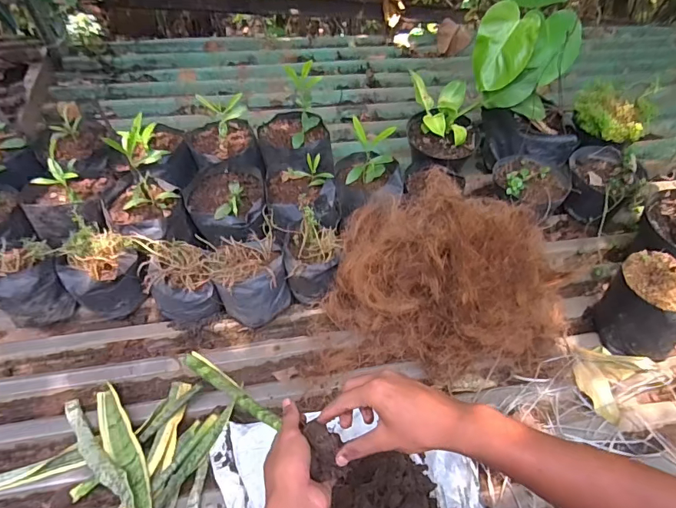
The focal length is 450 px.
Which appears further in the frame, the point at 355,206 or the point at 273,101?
the point at 273,101

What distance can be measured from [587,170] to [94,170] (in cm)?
107.1

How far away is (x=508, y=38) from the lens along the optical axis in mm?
888

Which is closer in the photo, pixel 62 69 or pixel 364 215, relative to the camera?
pixel 364 215

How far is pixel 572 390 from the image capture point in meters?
0.749

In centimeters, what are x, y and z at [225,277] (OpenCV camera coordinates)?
(-19.4, 4.4, 81.6)

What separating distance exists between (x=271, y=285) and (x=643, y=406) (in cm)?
70.1

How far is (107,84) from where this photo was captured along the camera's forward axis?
1.372 metres

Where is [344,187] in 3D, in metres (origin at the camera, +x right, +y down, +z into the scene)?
(0.018, -0.136, 0.942)

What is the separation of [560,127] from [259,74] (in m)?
0.871

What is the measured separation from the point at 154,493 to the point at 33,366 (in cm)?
36.8

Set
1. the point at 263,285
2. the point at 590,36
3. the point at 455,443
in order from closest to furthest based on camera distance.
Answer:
the point at 455,443 → the point at 263,285 → the point at 590,36

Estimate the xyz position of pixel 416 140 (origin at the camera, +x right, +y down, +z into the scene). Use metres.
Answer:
(0.186, -0.260, 1.036)

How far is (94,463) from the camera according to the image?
704 mm

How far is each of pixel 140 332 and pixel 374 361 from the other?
0.450m

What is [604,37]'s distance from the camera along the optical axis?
156.2cm

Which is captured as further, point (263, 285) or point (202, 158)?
point (202, 158)

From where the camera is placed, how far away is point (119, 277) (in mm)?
855

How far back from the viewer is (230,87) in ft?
4.465

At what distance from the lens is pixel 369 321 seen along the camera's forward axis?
0.794 meters

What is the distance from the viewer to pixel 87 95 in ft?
4.352

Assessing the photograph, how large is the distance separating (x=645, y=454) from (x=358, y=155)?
2.564 feet

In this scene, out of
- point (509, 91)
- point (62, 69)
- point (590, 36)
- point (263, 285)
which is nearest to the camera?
point (263, 285)
